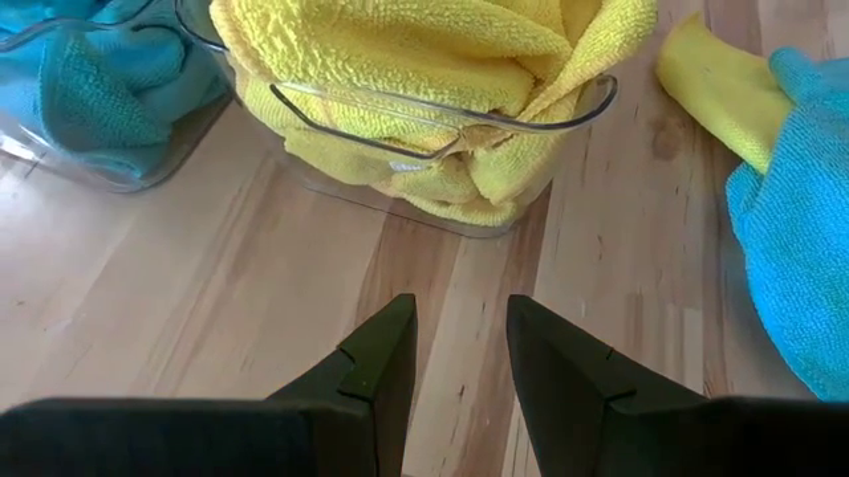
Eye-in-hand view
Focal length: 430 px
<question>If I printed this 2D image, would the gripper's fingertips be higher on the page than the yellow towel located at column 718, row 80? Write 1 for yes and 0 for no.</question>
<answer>0.</answer>
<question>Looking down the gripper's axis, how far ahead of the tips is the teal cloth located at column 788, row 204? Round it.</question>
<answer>Approximately 10 centimeters.</answer>
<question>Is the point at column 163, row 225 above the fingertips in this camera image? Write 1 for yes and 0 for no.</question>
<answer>1.</answer>
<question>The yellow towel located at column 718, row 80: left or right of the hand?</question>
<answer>Right.</answer>
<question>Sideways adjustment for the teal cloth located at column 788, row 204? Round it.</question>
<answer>Right 16 centimeters.</answer>
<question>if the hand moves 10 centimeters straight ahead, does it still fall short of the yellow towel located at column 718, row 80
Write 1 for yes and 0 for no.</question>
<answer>1</answer>
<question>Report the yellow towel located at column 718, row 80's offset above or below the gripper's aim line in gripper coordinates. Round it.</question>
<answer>Up 6 centimeters.</answer>
